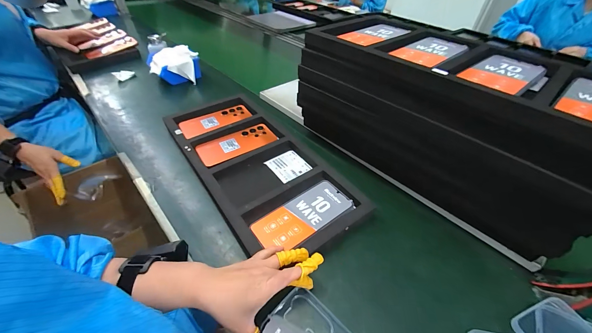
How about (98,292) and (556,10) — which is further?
(556,10)

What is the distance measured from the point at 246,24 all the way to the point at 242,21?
32 millimetres

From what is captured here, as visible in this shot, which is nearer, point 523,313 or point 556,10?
point 523,313

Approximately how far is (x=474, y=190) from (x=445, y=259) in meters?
0.12

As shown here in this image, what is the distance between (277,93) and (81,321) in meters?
0.69

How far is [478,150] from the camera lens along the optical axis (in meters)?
0.34

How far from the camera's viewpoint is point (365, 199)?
43.7 cm

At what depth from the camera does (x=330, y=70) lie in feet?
1.50

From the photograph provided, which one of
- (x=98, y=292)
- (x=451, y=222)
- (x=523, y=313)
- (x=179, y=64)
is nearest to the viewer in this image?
(x=98, y=292)

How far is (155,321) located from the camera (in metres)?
0.24

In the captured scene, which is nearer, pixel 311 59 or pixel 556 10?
pixel 311 59

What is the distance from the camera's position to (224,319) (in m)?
0.29

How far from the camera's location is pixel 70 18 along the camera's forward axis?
4.428 feet

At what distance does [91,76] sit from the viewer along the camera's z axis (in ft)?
2.65

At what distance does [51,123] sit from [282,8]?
1.25 meters

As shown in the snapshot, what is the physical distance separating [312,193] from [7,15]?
1038 millimetres

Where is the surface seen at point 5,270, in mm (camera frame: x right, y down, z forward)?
(-203, 73, 175)

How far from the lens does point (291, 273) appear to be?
0.31m

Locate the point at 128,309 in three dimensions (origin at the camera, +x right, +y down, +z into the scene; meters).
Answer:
(-0.156, 0.134, 0.235)

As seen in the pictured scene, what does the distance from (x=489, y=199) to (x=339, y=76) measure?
302 mm

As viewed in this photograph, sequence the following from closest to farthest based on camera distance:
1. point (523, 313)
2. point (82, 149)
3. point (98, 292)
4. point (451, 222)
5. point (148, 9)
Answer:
point (98, 292) < point (523, 313) < point (451, 222) < point (82, 149) < point (148, 9)

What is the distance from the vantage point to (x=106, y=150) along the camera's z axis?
93.6 centimetres

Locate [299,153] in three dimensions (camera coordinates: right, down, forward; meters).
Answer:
(0.007, -0.027, 0.541)
